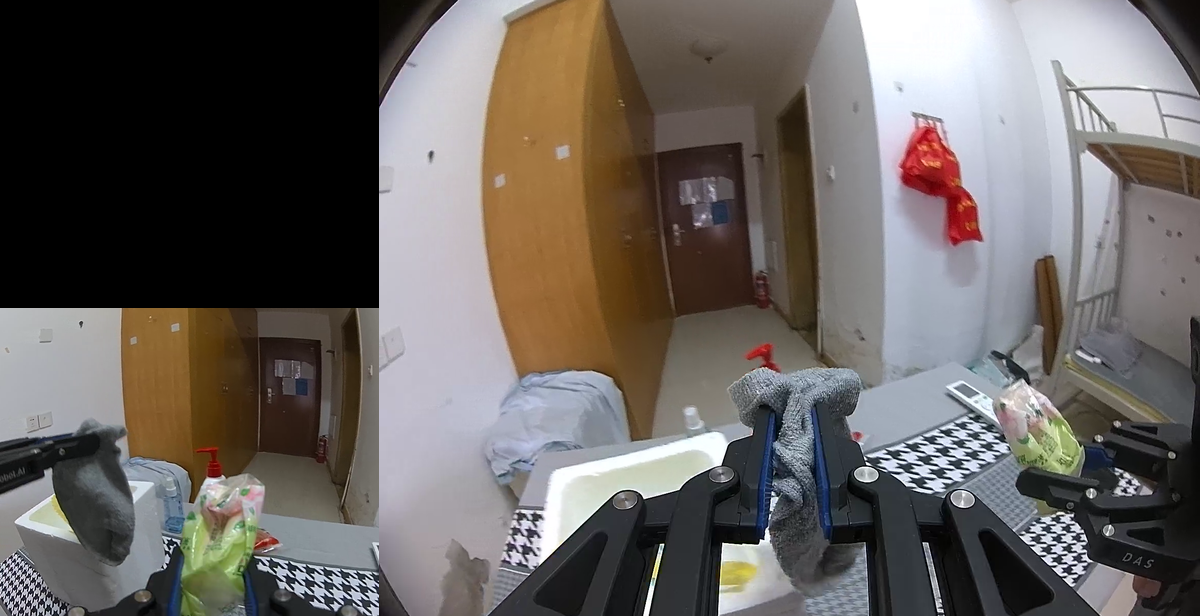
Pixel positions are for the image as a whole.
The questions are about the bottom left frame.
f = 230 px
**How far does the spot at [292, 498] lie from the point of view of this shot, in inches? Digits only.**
85.2

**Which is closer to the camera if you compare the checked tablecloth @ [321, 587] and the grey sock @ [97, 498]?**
grey sock

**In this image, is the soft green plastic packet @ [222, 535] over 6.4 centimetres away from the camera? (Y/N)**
Y

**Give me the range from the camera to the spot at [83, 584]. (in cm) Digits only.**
24.4

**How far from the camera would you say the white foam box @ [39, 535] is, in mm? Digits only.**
239

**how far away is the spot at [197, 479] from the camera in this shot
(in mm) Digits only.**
1688

